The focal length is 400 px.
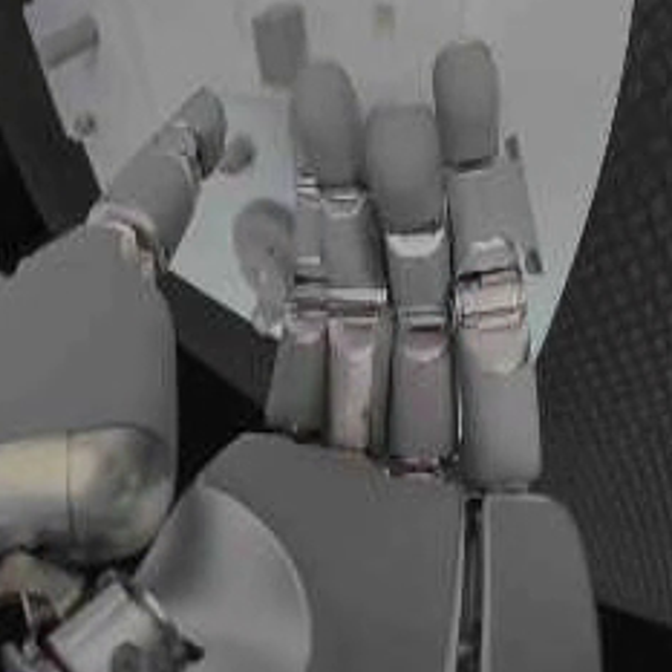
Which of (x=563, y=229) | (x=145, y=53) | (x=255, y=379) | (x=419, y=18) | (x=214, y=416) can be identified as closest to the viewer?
(x=419, y=18)

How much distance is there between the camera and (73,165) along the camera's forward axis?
343mm

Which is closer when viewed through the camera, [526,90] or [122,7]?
[526,90]

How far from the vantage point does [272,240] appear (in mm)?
203

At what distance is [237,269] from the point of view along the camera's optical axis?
27.2 centimetres

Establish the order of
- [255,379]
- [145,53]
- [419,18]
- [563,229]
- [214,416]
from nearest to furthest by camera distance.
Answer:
[419,18], [563,229], [145,53], [255,379], [214,416]

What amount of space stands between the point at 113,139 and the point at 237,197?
106 mm

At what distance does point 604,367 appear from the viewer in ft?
0.526

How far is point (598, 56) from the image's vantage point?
0.094 meters

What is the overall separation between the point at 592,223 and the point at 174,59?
20.0 cm

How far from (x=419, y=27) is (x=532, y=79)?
4.0 centimetres

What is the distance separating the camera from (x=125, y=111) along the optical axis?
20.4cm

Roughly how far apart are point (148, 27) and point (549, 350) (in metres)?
0.241

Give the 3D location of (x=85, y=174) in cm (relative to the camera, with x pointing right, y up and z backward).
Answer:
(-26.0, 12.6, -33.7)

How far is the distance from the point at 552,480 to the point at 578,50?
211mm

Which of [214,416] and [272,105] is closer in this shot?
[272,105]

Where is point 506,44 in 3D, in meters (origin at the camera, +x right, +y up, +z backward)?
(0.058, 0.069, -0.105)

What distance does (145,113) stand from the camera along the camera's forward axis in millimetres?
198

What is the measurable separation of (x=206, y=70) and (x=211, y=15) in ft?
0.084

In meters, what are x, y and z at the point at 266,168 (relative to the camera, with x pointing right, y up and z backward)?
(-0.035, 0.068, -0.191)

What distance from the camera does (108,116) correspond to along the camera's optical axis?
0.706 feet

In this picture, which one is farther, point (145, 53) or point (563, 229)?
point (145, 53)

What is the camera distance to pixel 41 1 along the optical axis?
17.6 cm
